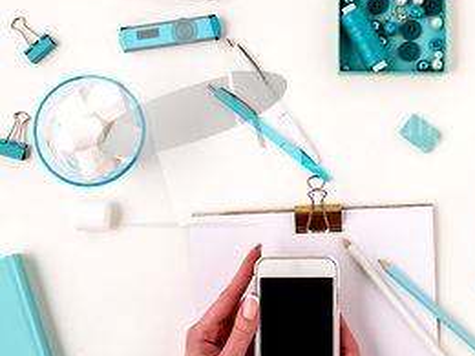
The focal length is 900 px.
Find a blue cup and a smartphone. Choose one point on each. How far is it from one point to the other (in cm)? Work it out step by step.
Blue cup: pixel (53, 125), depth ~ 75.8 cm
Smartphone: pixel (296, 338), depth ~ 72.7 cm
Gap across the image ~ 26.8 cm
Depth gap = 75.8 - 72.7 = 3.1 cm
Straight-line distance = sqrt(gap across the image**2 + depth gap**2) = sqrt(26.8**2 + 3.1**2) = 27.0 cm
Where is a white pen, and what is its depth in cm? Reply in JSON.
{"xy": [406, 314], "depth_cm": 76.2}
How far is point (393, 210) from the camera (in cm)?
77.0
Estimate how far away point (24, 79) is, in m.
0.773
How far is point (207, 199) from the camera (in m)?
0.771
